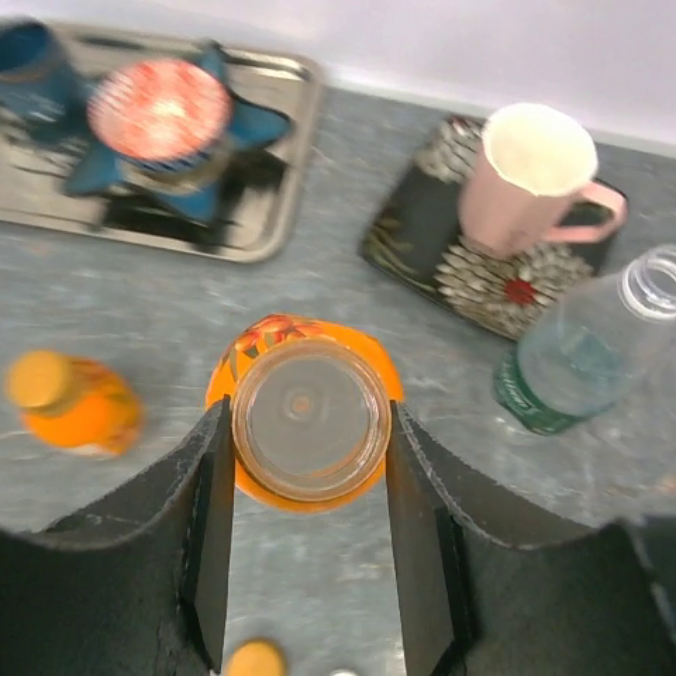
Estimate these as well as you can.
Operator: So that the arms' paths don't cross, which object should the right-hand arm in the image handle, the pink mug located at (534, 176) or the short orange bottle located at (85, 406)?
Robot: The pink mug.
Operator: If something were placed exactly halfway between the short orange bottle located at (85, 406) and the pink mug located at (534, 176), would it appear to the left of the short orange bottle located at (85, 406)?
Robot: No.
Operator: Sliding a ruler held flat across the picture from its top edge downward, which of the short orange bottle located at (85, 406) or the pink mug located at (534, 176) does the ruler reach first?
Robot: The pink mug.
